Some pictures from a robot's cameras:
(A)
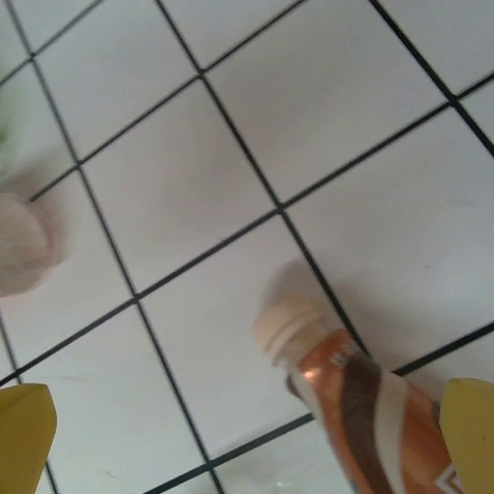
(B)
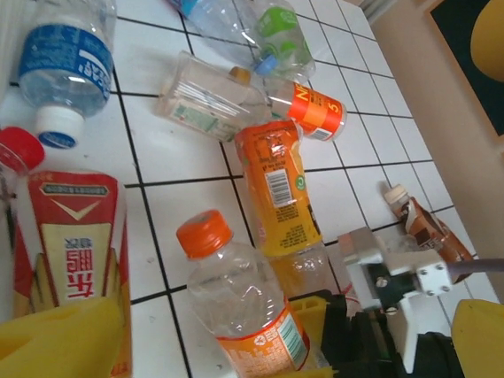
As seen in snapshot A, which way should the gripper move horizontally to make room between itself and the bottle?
Left.

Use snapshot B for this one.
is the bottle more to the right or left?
Left.

